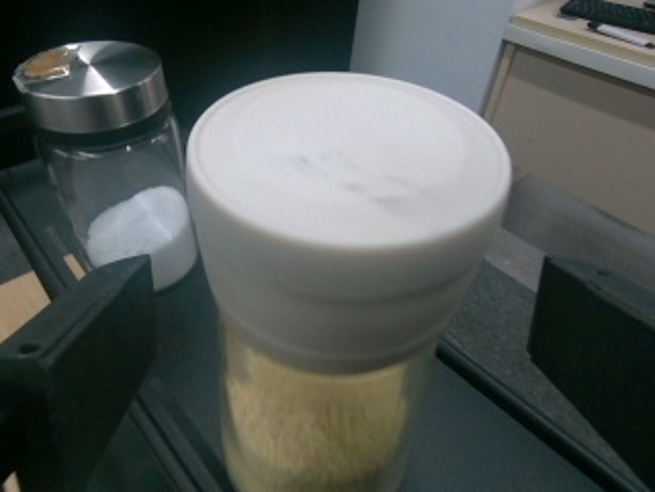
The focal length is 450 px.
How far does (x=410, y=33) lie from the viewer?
1.488m

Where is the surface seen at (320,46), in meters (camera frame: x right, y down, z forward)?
(-0.027, -0.682, 1.518)

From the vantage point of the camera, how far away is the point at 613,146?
1.269 meters

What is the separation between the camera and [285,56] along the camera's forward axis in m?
1.450

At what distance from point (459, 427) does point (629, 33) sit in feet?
4.587

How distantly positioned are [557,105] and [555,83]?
63 millimetres

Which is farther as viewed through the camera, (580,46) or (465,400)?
(580,46)

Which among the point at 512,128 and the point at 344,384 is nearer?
the point at 344,384

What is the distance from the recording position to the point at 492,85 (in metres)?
1.406

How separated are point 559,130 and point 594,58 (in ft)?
0.705

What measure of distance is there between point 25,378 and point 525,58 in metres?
1.493

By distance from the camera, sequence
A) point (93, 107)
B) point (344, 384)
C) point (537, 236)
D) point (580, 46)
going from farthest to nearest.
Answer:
point (537, 236), point (580, 46), point (93, 107), point (344, 384)

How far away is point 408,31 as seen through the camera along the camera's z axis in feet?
4.885

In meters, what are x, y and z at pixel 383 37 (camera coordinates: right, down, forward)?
(0.194, -0.724, 1.558)

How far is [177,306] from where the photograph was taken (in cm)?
23.0

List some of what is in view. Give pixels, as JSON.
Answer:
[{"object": "jar", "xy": [342, 255]}]

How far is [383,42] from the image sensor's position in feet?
5.140

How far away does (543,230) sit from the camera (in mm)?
1761
